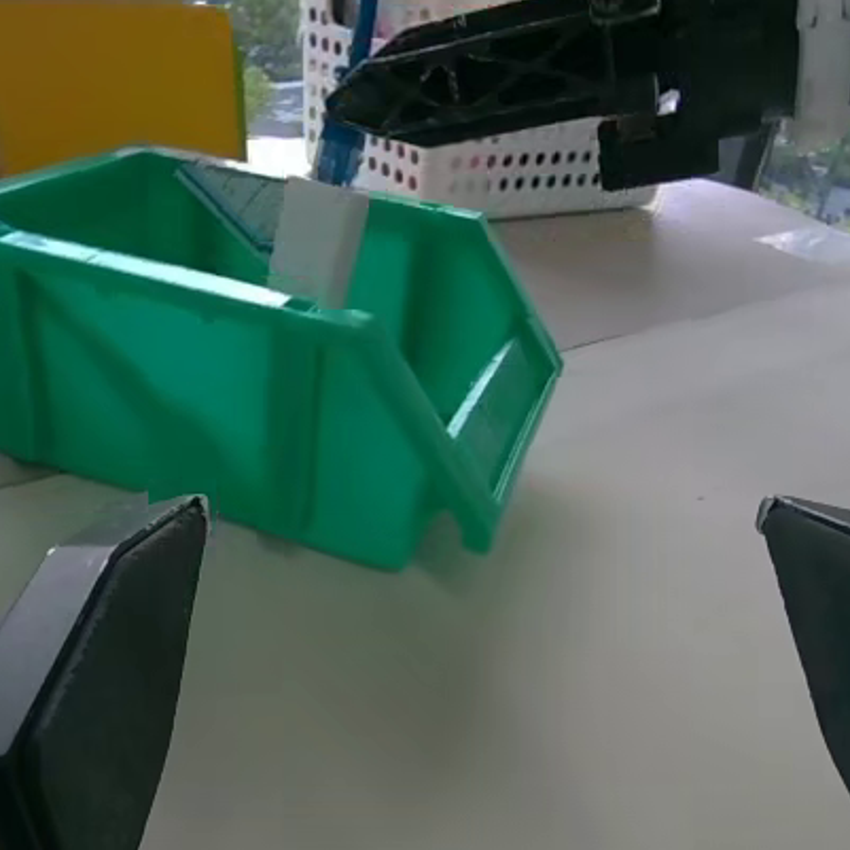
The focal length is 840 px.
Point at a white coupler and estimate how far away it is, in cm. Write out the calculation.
Location: (314, 236)
Edge pixels: (276, 234), (358, 253)
Size in the image = √((358 - 276)² + (253 - 234)²) = 84 px
Physical size ≈ 2.3 cm
Depth = focal length × physical size / size in the image = 840 × 2.3 / 84 = 23.0 cm
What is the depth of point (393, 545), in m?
0.237
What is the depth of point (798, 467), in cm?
32.5
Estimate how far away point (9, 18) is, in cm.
32.3
